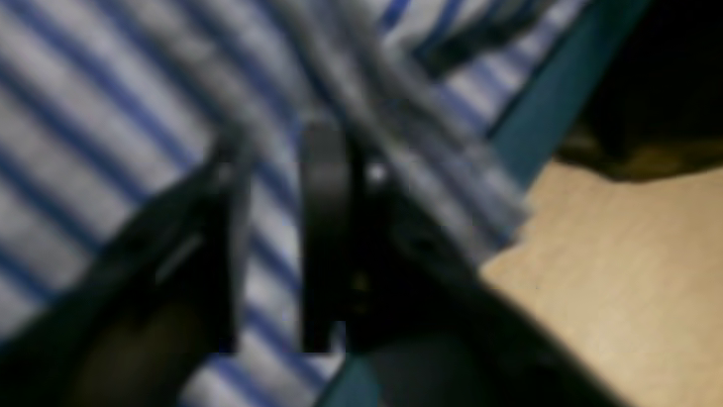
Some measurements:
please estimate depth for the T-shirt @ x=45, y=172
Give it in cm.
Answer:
15.6
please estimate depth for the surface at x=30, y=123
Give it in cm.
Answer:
15.5
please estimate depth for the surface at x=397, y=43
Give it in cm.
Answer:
18.7
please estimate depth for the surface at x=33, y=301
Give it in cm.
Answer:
15.1
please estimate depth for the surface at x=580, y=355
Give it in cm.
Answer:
112.6
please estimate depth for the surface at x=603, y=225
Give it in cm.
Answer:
117.2
